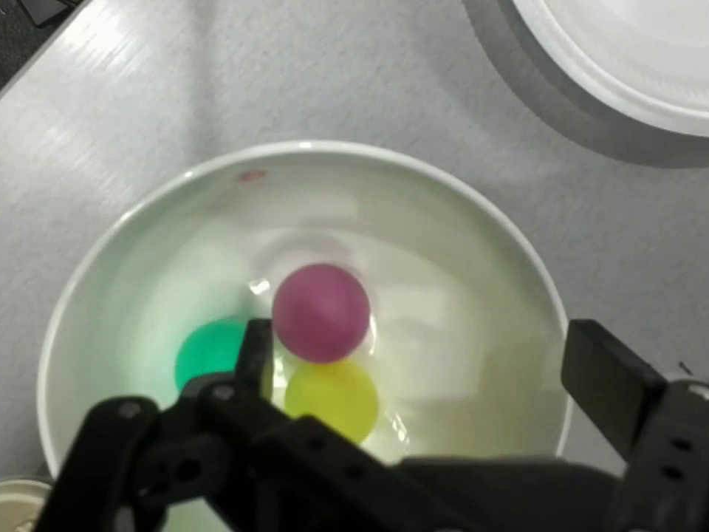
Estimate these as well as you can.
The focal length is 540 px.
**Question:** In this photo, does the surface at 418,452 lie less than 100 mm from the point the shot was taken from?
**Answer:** no

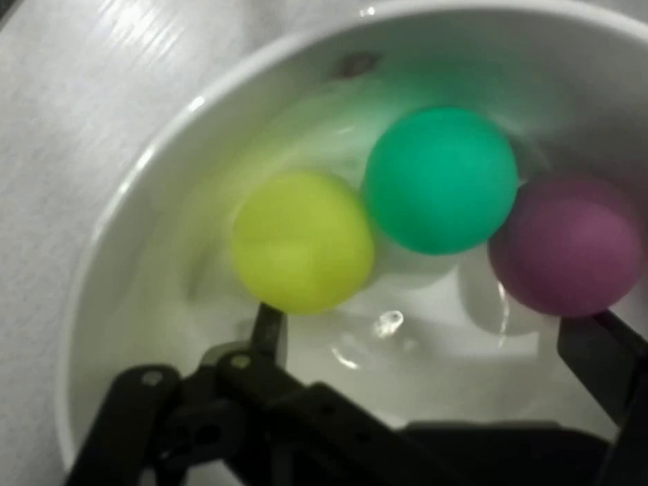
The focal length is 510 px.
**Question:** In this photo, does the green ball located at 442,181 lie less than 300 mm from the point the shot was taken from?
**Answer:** yes

